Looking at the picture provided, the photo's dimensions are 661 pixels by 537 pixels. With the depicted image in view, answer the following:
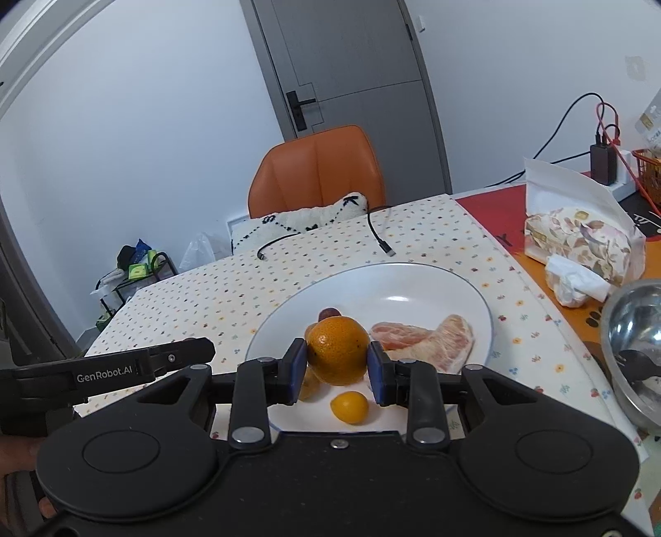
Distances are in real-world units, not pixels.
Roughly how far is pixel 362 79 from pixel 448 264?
1.523 m

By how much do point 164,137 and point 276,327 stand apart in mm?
1805

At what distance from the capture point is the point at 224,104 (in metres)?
1.479

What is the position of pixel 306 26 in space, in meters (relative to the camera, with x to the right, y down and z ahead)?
(-0.185, -1.351, 1.287)

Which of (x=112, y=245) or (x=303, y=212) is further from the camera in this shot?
(x=112, y=245)

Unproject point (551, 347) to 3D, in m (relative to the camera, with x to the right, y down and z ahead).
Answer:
(0.174, 0.061, 0.205)

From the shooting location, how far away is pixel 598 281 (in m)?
0.210

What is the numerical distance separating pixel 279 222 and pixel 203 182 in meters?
1.059

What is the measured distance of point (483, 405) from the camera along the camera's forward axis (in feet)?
0.216

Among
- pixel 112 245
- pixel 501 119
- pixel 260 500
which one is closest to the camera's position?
pixel 260 500

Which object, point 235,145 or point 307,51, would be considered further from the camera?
point 235,145

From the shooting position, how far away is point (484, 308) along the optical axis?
0.734ft

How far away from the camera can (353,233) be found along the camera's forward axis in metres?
0.524

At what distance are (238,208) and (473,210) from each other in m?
1.570

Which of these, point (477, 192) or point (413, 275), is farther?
point (477, 192)

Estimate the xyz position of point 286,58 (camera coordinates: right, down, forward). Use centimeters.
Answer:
(-29.4, -116.8, 137.2)

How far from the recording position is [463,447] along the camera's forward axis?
0.050 m

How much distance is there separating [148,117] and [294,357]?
6.609 feet

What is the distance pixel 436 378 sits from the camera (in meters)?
0.085

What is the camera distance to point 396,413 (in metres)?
0.201

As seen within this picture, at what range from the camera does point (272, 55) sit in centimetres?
135.7

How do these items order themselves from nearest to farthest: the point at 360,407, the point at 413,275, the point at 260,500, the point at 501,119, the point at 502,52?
the point at 260,500
the point at 360,407
the point at 413,275
the point at 502,52
the point at 501,119

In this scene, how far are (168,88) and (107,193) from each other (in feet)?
2.731
